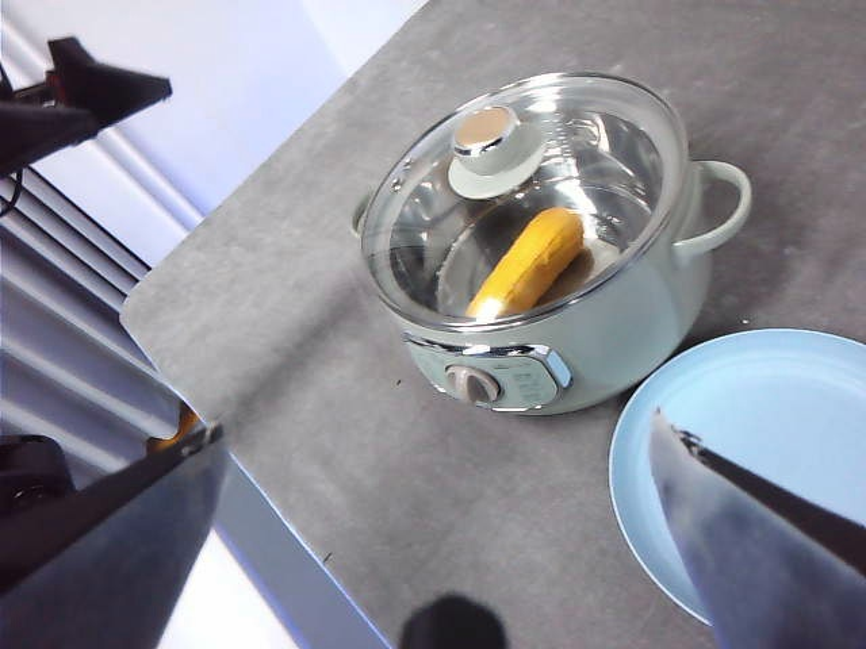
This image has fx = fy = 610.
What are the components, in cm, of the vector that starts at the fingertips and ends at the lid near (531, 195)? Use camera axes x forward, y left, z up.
(38.9, -7.5, 13.5)
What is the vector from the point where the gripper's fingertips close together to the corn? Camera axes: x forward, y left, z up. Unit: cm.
(32.9, -8.0, 8.7)
